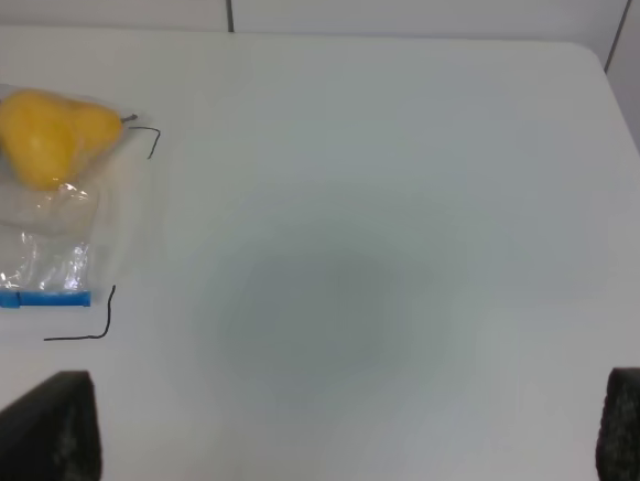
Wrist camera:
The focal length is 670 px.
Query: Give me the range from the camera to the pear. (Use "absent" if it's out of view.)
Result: 0.50 m.
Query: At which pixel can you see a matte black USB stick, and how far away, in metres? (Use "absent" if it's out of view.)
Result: absent
